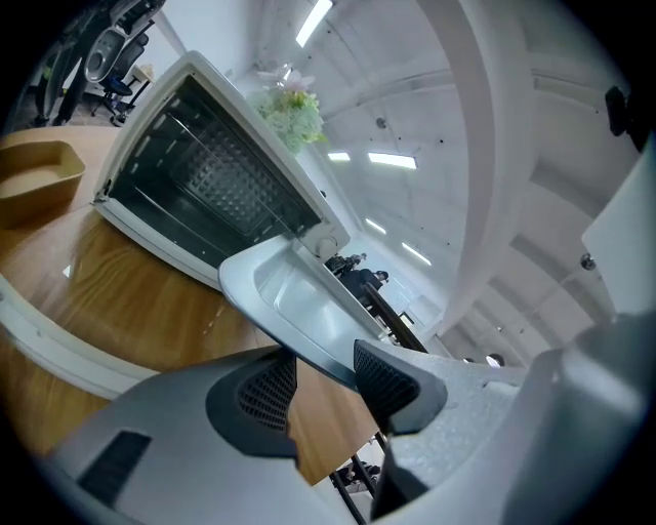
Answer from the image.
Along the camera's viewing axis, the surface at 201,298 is 0.23 m out.
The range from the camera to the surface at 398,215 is 4.74 m.
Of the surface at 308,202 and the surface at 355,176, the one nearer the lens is the surface at 308,202.
